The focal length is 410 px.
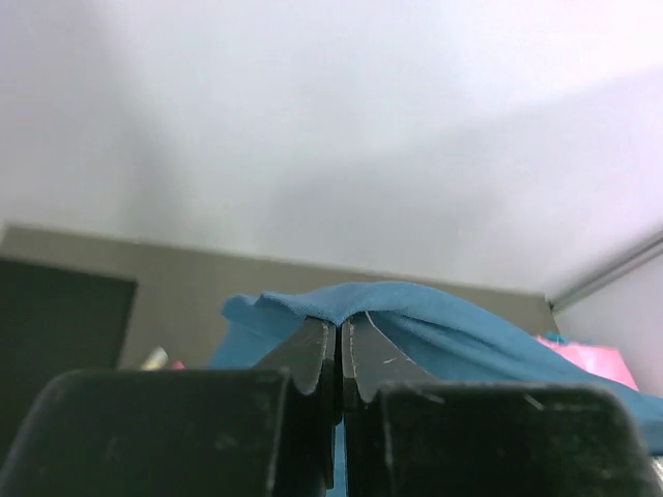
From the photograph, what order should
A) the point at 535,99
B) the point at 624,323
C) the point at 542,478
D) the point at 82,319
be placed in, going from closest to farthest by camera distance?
1. the point at 542,478
2. the point at 535,99
3. the point at 82,319
4. the point at 624,323

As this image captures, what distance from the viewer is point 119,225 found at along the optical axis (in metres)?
0.643

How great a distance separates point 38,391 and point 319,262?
0.470 m

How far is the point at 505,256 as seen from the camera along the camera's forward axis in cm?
83.4

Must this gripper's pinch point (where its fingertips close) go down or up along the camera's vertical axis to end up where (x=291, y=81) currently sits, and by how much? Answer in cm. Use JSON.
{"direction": "up", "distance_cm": 21.2}

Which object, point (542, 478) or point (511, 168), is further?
point (511, 168)

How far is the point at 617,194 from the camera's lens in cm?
69.6

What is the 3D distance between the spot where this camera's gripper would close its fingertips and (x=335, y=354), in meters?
0.059

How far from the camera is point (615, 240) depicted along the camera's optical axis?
2.699ft

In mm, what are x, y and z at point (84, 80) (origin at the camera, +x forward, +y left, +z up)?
(439, 277, 185)

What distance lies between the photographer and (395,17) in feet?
1.359

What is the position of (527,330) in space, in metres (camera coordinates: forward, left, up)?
(0.918, -0.436, -0.186)

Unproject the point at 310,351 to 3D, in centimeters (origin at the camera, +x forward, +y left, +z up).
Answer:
(8.9, 0.6, -2.2)

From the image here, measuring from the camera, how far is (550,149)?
592mm

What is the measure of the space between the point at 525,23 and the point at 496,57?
0.043m

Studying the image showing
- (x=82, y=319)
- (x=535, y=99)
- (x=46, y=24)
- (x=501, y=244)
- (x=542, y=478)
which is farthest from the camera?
(x=501, y=244)

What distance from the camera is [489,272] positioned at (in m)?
0.889

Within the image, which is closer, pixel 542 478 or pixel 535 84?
pixel 542 478

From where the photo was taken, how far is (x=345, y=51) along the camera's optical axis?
1.444ft

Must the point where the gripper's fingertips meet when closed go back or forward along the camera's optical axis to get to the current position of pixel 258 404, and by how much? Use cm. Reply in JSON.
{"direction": "back", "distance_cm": 11.6}

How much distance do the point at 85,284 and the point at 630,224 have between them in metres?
0.967

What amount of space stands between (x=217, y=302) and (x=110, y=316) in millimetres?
156

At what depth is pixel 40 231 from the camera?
2.032 feet

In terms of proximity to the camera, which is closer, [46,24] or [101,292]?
[46,24]

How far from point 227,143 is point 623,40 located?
487 mm

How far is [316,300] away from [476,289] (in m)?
0.863

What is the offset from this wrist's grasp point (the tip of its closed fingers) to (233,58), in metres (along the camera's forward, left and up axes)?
(0.285, 0.112, 0.225)
